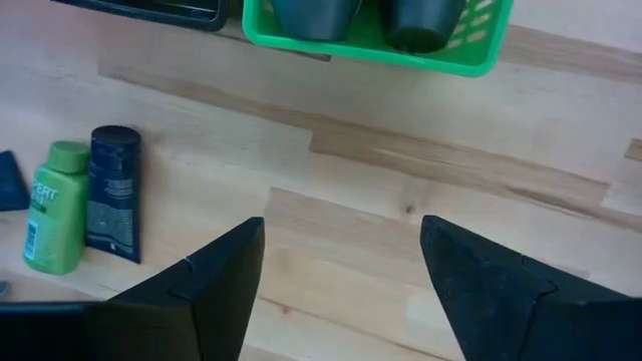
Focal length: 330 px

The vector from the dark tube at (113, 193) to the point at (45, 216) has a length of 2.2 in.
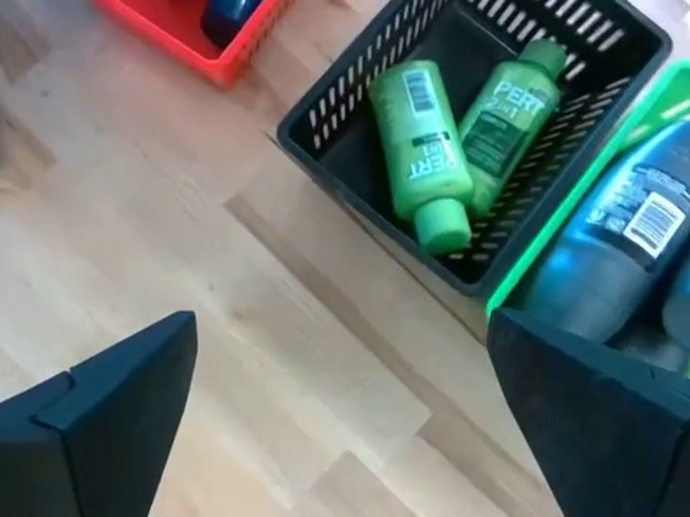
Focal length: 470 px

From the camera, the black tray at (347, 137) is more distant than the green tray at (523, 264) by 2.0 in.
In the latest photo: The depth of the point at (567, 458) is 3.3 in.
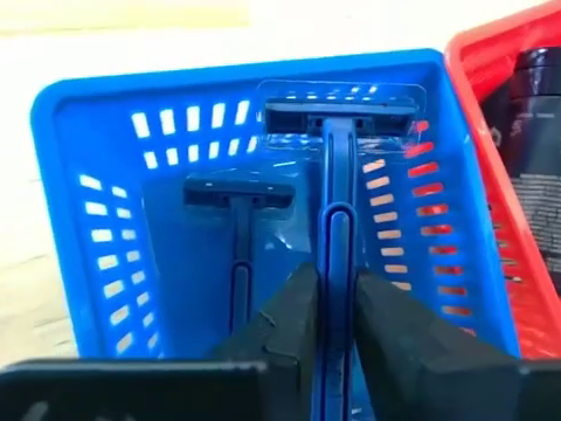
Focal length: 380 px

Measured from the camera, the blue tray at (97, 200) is 4.9 in away.
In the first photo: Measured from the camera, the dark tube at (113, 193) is 8.6 in away.
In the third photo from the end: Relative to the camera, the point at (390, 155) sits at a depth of 8.3 in.
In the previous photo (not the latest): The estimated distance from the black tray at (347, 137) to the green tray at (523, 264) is 4.4 in.
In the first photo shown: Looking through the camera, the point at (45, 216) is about 8.9 in away.
